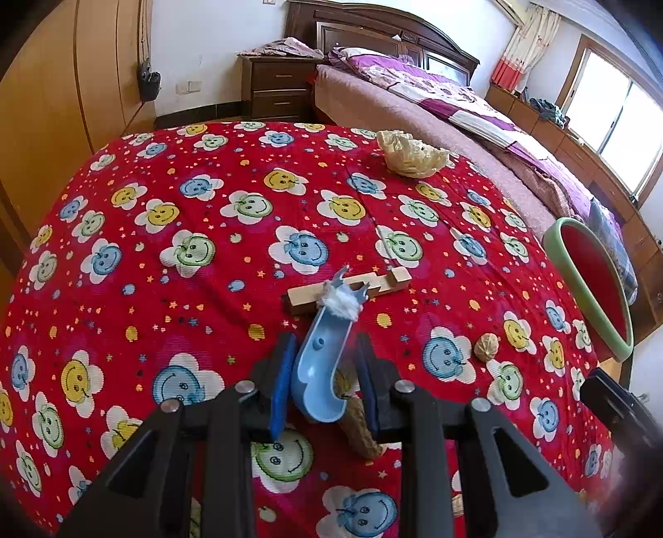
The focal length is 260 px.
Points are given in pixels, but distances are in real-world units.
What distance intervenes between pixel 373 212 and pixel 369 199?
1.7 centimetres

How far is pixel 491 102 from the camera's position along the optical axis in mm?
2159

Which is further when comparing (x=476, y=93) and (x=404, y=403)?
(x=476, y=93)

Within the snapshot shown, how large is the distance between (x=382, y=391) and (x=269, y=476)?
6.5cm

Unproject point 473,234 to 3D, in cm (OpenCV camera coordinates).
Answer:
(13.6, -3.7, 20.9)

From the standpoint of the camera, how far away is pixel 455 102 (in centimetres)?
111.2

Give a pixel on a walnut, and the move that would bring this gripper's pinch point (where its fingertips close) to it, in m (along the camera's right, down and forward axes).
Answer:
(486,349), offset (0.097, 0.012, 0.000)

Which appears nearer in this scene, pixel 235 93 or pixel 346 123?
pixel 346 123

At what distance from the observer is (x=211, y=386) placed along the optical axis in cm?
10.3

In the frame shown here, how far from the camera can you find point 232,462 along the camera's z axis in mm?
46

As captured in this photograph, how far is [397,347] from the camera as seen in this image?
0.435 feet

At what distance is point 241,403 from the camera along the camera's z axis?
0.069m

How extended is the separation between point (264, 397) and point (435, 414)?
0.177 feet

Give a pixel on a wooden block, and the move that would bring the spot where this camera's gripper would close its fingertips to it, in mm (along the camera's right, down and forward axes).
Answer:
(305, 298), offset (-12, -22, 1)

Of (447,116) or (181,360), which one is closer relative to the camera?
(181,360)

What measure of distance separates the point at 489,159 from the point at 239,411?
0.974 metres

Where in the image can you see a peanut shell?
[359,426]

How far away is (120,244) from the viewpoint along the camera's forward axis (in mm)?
137

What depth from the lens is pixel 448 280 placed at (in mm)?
170

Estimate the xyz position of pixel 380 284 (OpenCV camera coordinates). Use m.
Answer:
(0.030, 0.006, 0.148)
